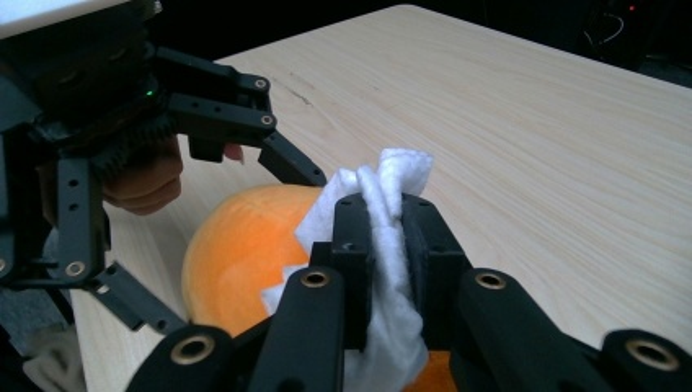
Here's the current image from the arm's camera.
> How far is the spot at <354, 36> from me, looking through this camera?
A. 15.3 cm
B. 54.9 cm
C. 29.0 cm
B.
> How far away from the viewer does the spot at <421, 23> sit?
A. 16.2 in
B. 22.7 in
B.
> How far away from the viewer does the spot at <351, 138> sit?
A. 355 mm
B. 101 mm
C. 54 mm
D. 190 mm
A.
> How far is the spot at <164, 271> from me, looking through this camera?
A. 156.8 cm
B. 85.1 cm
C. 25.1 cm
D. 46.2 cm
C.
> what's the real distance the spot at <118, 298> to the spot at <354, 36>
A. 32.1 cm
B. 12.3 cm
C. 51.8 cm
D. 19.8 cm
C.
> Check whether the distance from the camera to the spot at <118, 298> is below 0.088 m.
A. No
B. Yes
A.
